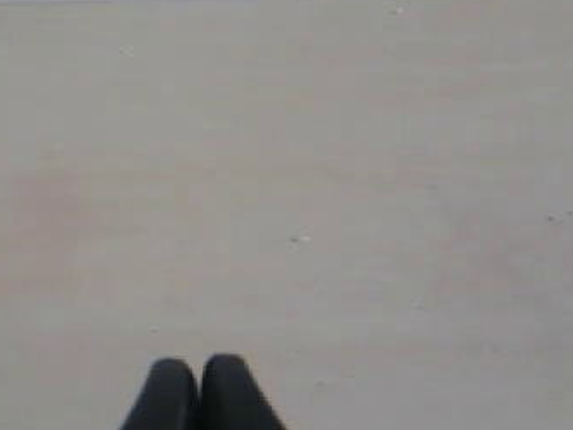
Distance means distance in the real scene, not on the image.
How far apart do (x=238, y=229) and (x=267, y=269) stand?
0.036 metres

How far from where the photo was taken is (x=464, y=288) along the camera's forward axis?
407 mm

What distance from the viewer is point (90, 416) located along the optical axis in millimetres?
340

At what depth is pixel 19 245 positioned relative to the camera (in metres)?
0.428

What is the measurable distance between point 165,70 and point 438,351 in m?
0.306

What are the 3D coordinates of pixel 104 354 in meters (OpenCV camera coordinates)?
(-0.079, 0.061, 0.368)

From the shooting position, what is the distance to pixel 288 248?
429 millimetres

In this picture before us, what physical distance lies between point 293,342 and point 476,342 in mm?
78

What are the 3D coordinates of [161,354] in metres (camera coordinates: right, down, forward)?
(-0.054, 0.061, 0.369)

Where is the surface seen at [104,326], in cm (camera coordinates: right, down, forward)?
(-8.2, 5.1, 38.1)

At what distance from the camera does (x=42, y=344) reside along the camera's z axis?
0.371 m

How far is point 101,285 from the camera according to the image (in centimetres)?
40.4

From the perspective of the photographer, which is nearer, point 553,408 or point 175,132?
point 553,408

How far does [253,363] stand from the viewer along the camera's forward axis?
1.202 feet

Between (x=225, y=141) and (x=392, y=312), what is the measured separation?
0.171 meters

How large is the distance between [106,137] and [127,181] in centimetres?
5.1

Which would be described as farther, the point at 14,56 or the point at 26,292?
the point at 14,56

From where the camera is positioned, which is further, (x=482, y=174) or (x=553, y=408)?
(x=482, y=174)

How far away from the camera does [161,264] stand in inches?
16.45

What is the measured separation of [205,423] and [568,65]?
1.814ft

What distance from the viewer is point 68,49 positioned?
613 millimetres
